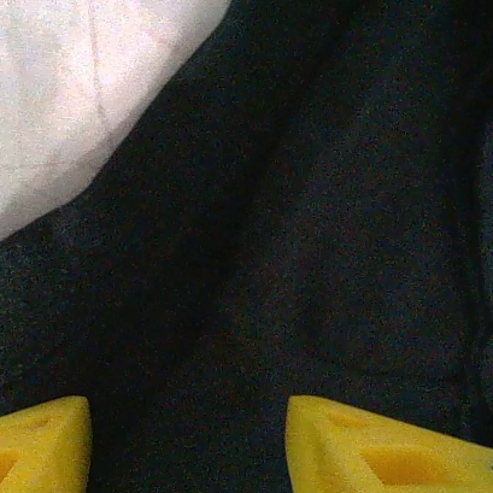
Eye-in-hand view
Q1. Current distance from fingertips to the cloth near (314,222)? Use metres. Number only.
A1. 0.048

